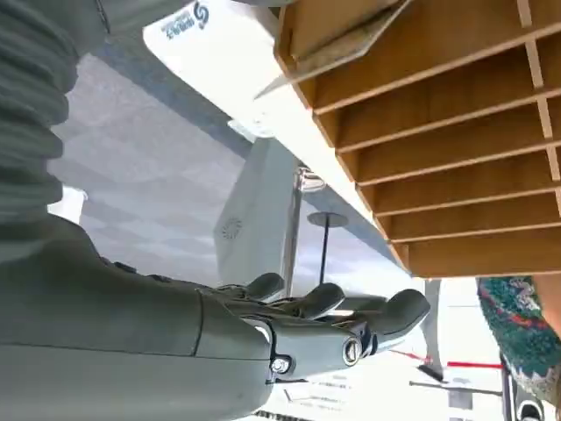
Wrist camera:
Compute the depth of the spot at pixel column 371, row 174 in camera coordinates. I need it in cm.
21.6
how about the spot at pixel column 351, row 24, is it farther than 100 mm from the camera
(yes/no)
yes
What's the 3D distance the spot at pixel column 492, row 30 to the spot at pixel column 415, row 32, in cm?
3.6
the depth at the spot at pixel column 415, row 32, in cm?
17.0
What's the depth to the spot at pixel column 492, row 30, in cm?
14.3
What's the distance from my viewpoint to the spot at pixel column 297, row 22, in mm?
187
